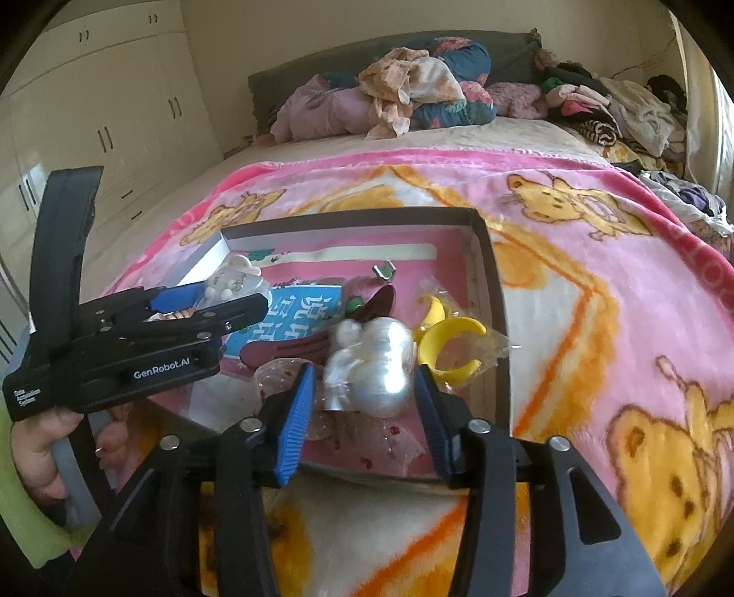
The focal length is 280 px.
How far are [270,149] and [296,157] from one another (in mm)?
517

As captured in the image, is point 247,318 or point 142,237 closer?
point 247,318

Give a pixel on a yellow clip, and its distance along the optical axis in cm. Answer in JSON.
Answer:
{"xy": [450, 345], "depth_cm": 13.5}

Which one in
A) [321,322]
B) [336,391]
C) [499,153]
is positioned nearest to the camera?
[336,391]

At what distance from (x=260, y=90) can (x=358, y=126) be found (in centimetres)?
143.5

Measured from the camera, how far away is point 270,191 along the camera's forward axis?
50.7 centimetres

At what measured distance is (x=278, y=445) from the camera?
6.7 centimetres

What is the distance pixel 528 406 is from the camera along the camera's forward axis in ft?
0.425

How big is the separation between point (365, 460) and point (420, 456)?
0.078 feet

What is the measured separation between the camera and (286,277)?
0.866ft

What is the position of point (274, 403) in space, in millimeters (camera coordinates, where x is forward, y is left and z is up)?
(87, 30, -34)

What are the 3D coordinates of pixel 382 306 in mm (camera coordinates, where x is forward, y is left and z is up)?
(147, -10, -3)

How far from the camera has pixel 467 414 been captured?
0.258 ft

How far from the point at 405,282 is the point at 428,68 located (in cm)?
102.0

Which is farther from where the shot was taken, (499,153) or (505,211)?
(499,153)

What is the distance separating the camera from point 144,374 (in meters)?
0.085

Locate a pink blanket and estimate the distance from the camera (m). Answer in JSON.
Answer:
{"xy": [597, 285], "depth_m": 0.177}

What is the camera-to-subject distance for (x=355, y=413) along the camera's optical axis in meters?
0.121

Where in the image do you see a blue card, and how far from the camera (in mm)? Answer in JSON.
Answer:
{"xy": [294, 312], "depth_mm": 221}

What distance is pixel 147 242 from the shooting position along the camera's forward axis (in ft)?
1.975
